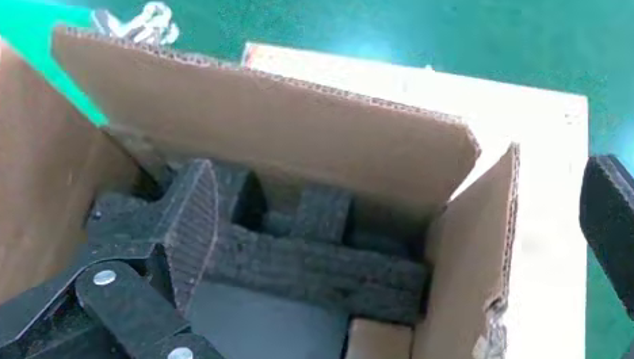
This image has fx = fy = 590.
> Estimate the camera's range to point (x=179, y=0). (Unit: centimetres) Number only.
45.5
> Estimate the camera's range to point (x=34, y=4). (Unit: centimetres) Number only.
45.7
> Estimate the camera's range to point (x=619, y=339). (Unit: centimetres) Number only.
40.2
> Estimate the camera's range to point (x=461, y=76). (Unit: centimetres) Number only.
43.4
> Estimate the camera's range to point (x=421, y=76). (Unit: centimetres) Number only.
43.2
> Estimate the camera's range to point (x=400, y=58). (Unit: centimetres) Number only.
44.0
